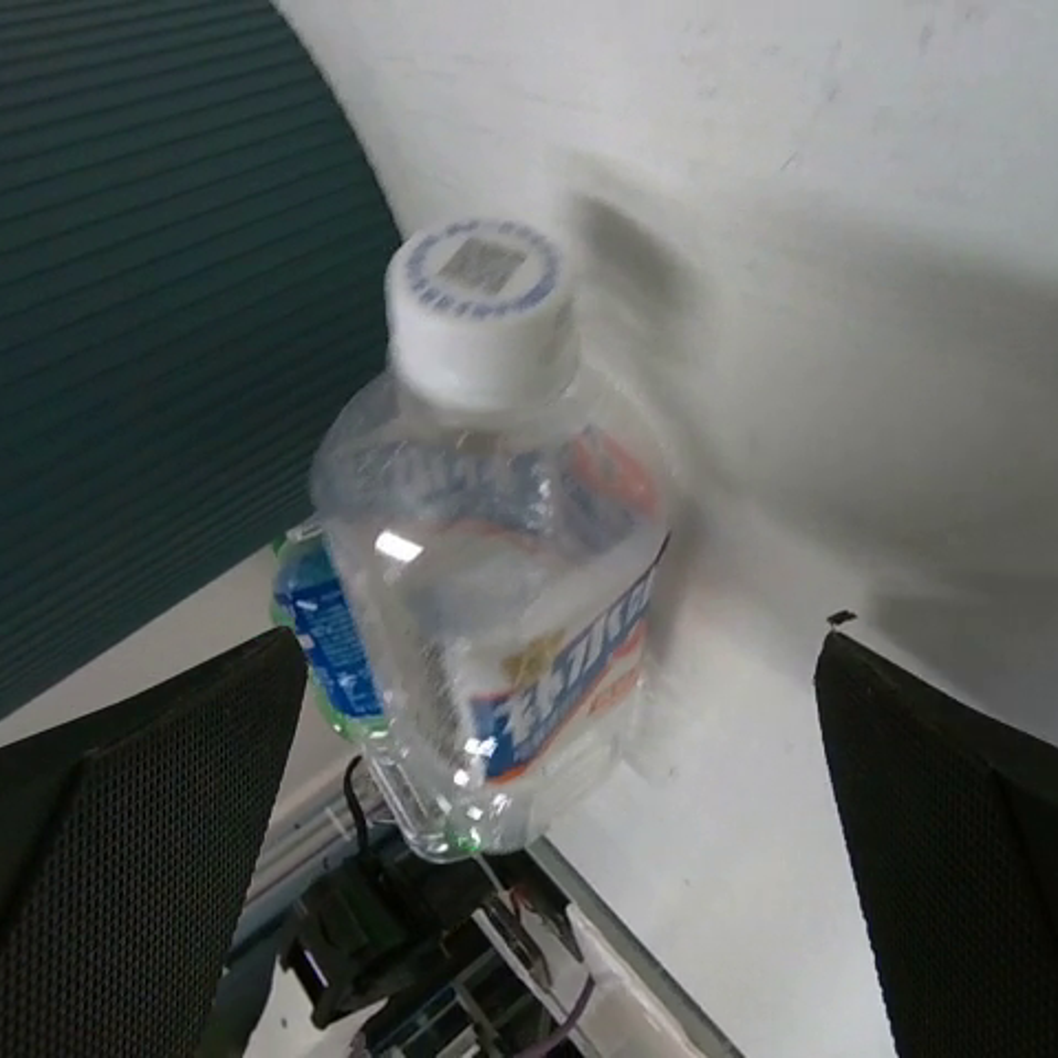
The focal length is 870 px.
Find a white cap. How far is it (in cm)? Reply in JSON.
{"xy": [474, 287], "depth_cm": 13.1}
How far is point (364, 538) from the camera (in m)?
0.16
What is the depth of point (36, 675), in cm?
22.2
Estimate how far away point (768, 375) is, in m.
0.14
